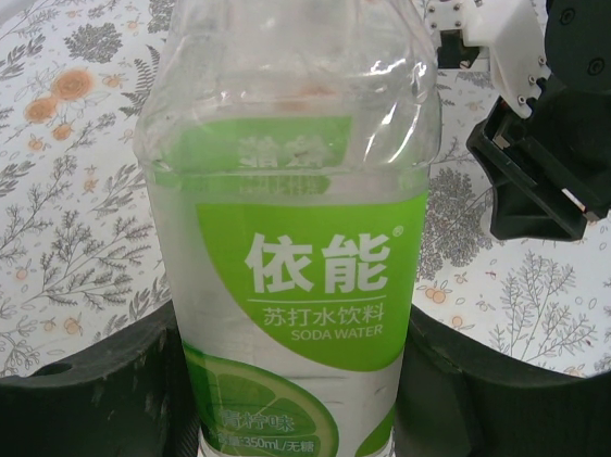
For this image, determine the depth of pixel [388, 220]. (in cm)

~7.3 cm

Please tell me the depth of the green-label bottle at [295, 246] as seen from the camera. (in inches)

~2.9 in

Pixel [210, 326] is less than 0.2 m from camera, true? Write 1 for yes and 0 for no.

1

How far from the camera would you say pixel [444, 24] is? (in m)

~0.255 m

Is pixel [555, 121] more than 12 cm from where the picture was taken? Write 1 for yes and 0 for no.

1

